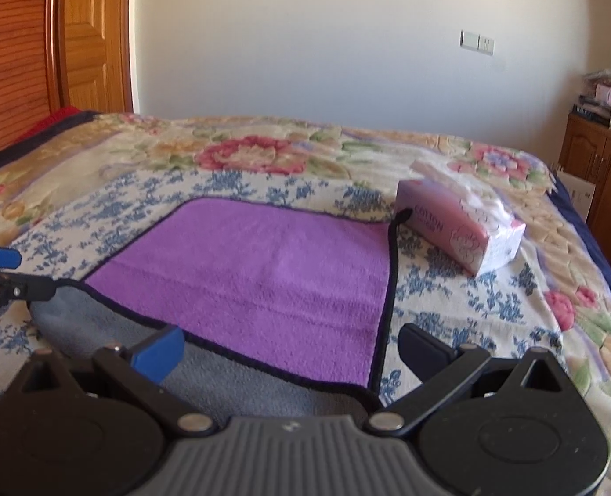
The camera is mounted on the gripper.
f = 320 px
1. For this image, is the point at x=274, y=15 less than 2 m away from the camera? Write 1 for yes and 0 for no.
1
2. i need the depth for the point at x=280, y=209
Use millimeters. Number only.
428
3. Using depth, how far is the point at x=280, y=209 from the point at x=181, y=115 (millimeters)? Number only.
1672
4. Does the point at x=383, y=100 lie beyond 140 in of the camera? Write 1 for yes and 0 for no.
0
